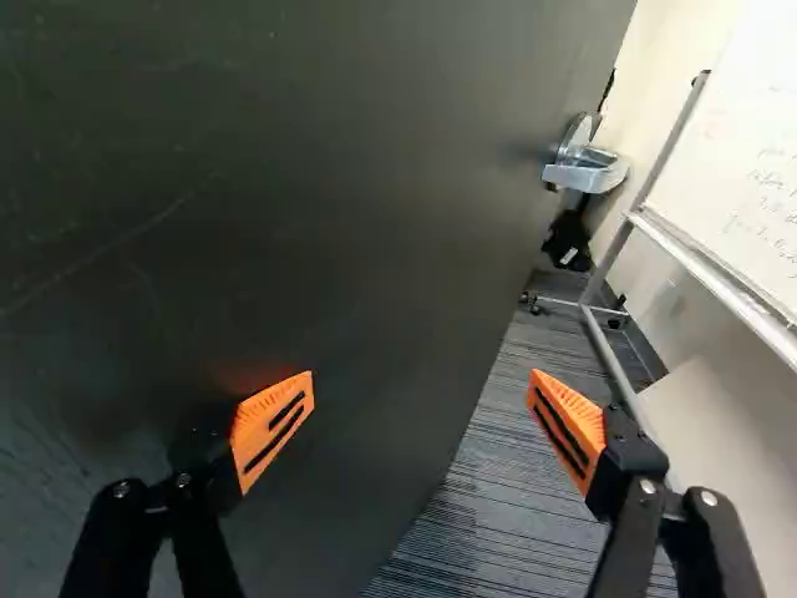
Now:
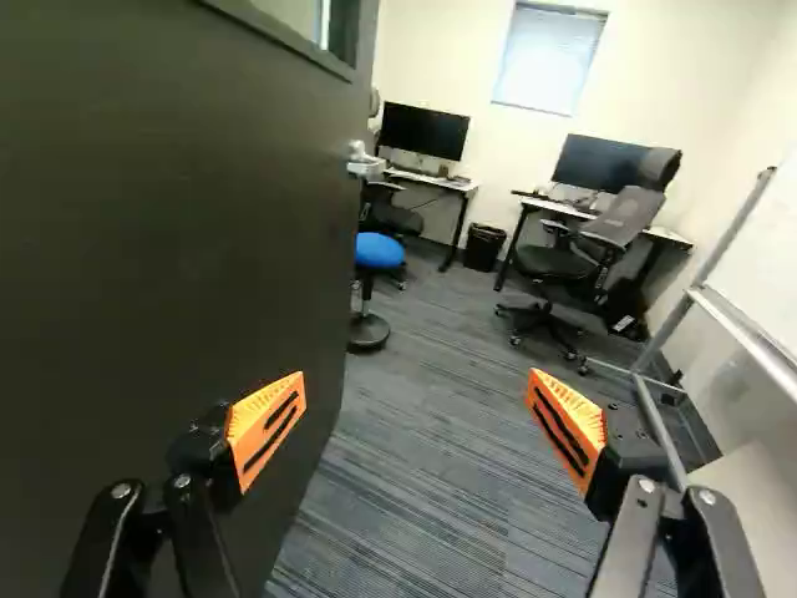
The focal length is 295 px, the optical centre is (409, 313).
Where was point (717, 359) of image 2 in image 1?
[658, 279]
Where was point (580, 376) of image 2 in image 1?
[533, 316]
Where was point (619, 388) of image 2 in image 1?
[569, 321]
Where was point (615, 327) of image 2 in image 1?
[562, 261]
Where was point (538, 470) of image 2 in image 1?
[499, 418]
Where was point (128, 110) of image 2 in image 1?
out of view
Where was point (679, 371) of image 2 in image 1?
[622, 296]
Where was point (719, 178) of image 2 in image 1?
[651, 91]
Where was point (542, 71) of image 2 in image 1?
out of view
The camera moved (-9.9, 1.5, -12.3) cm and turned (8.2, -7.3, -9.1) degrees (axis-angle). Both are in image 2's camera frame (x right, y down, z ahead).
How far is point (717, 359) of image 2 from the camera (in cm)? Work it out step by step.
Match in image 1: (658, 279)
Lens distortion: too large to triangulate
Depth ≈ 148.6 cm
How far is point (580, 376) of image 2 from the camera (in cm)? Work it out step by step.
Match in image 1: (533, 316)
Lens distortion: small
Corrected for the turn = (533, 316) rotated by (-8.2, 7.3, 9.1) degrees = (577, 385)
Parallax in y = 385 - 376 = 9 px, too small to triangulate
Depth ≈ 175.4 cm
